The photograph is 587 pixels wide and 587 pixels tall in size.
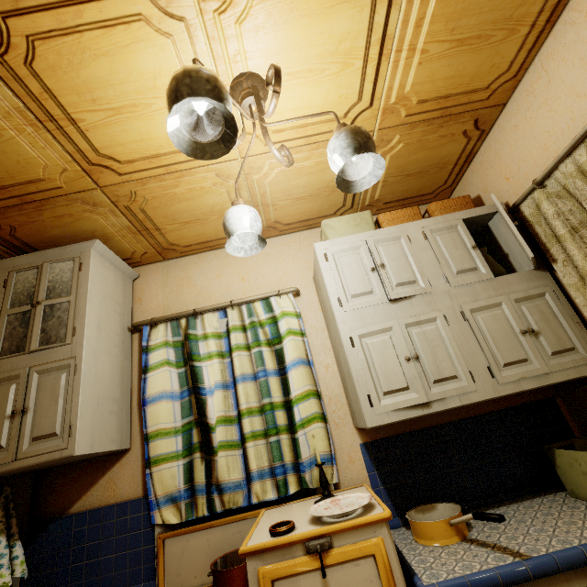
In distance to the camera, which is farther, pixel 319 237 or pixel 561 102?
pixel 319 237

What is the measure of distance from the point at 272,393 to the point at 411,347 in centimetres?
93

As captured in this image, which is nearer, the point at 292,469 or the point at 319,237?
the point at 292,469

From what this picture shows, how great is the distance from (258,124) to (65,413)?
1.84m

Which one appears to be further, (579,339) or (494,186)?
(494,186)

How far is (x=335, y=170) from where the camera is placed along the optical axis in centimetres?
122

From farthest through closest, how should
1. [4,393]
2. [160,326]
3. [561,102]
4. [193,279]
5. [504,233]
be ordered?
[193,279] > [160,326] > [504,233] > [4,393] > [561,102]

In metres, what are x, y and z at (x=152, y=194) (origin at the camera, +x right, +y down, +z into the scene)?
(-0.88, -0.62, 1.84)

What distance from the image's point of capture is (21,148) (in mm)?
1426

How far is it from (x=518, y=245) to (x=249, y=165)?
1.75m

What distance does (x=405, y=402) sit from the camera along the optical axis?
4.82ft

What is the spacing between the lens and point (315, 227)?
2.52 m

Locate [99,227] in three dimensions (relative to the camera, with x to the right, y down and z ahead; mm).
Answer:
(-1319, -446, 1996)

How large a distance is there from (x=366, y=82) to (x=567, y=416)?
7.59 ft

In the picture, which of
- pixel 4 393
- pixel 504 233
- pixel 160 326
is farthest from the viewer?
pixel 160 326

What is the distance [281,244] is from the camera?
2.48 meters

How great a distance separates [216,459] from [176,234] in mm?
1567

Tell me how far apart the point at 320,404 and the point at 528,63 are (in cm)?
227

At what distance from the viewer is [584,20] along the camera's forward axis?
1.32 m

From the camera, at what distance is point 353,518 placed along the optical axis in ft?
3.99

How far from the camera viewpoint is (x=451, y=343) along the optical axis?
1587 mm

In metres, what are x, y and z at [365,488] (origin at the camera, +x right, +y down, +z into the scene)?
(0.40, 1.09, 1.64)

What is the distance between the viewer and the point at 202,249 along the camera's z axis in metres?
2.46
